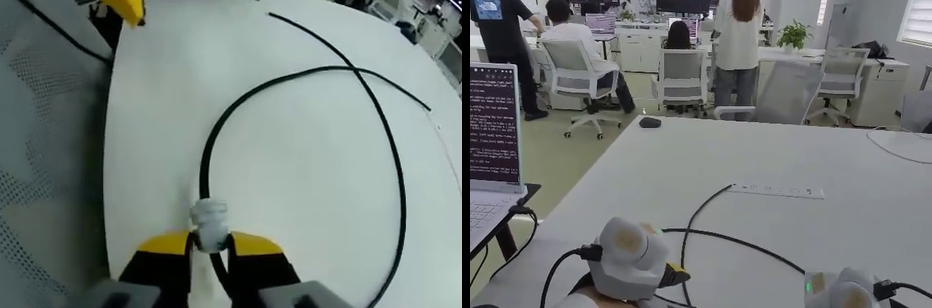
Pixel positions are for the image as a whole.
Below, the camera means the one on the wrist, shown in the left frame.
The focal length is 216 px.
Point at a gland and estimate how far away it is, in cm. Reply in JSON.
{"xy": [212, 220], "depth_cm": 11.5}
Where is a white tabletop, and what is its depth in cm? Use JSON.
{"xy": [296, 178], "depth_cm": 19.1}
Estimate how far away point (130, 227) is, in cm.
15.5
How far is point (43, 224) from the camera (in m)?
0.129
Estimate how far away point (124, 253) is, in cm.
14.3
